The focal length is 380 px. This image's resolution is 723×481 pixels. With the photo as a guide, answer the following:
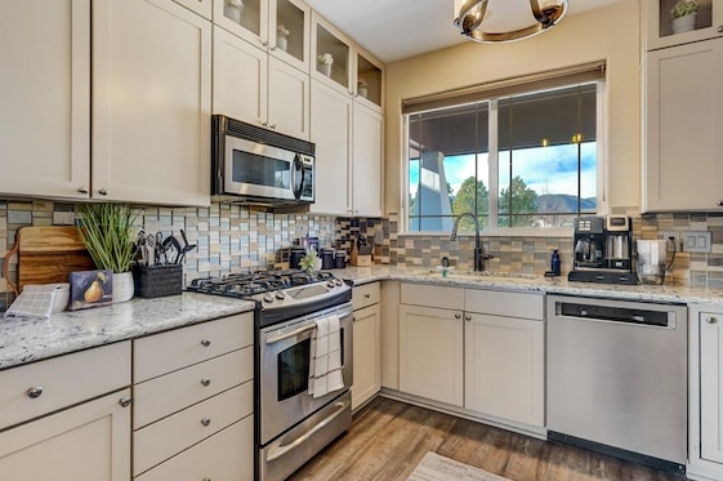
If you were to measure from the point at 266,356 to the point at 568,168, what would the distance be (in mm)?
2411

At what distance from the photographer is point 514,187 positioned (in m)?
2.95

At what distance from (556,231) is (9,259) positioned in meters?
3.05

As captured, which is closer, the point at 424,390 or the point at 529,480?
the point at 529,480

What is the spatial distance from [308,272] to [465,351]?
1126 millimetres

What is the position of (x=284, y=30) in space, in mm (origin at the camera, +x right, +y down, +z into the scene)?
(-481, -1296, 2314)

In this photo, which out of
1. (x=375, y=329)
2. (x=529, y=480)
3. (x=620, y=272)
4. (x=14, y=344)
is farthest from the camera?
(x=375, y=329)

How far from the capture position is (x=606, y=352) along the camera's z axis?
2106 millimetres

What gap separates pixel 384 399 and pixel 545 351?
1178mm

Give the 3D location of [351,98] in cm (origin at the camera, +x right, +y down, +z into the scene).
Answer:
(-8, -109, 291)

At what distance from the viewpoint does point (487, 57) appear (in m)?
2.91

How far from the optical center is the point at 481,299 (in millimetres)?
2427

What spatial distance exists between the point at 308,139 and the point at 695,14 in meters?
2.28

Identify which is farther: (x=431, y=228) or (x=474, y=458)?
(x=431, y=228)

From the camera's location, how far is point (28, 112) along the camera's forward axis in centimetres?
124

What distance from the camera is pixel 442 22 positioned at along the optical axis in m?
2.68

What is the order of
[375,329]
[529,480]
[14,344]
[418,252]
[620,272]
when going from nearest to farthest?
[14,344], [529,480], [620,272], [375,329], [418,252]

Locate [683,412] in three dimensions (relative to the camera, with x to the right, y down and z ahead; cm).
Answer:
(158, 84, 196)

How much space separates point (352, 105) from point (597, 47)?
169cm

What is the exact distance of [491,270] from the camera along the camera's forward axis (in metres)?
2.96

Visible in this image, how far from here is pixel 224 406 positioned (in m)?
1.56

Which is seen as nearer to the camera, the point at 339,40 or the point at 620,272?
the point at 620,272

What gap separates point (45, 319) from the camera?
131 centimetres
